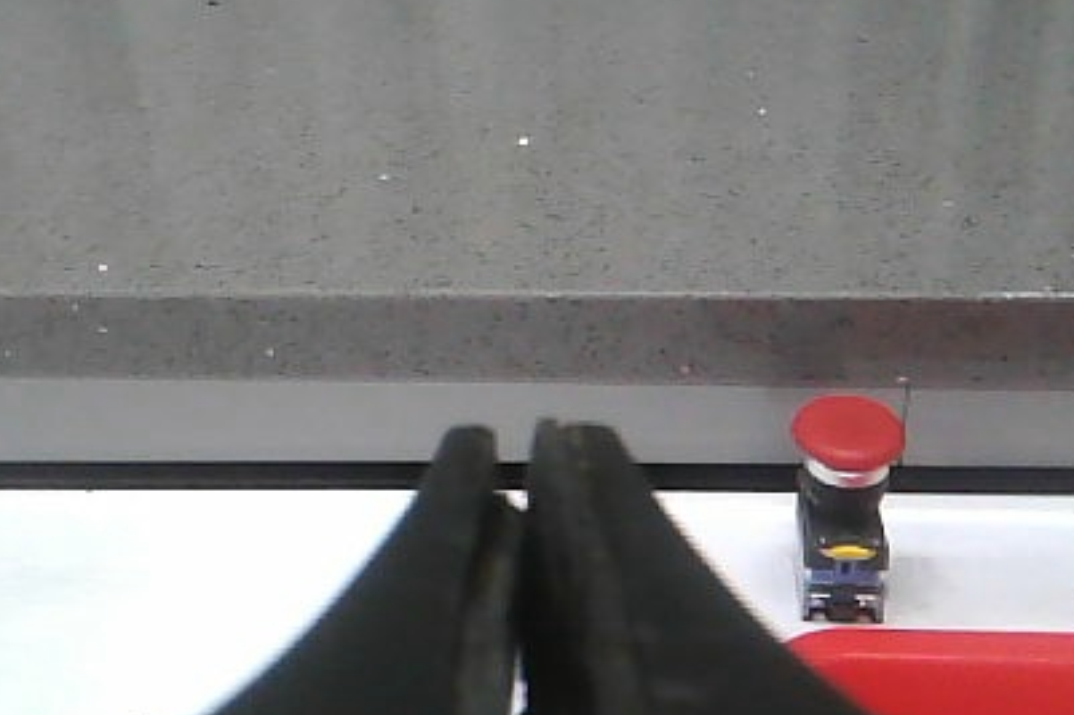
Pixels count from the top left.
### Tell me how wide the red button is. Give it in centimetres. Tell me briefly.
Edge to edge, the red button spans 3.7cm.

